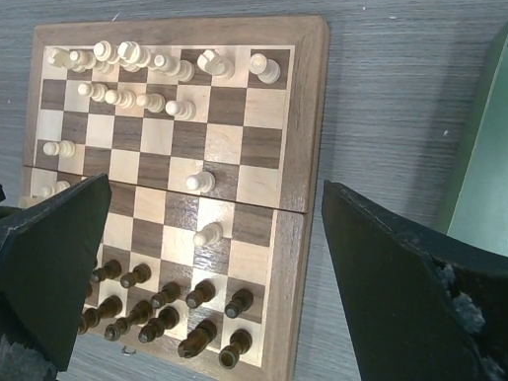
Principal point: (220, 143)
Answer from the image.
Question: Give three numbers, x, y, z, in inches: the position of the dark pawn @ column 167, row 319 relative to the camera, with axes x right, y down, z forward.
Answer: (-1.7, 5.5, 12.0)

